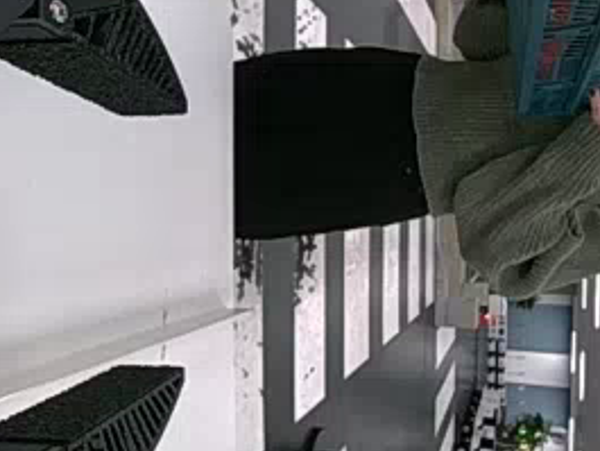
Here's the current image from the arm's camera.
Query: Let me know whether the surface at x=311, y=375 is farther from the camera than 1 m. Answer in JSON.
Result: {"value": true}
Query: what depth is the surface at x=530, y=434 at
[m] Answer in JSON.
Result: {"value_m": 9.36}
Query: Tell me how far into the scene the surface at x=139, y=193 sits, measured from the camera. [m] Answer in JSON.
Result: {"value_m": 0.54}
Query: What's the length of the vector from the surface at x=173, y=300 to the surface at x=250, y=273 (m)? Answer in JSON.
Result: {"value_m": 1.59}
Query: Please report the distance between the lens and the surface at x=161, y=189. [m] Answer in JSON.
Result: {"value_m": 0.57}
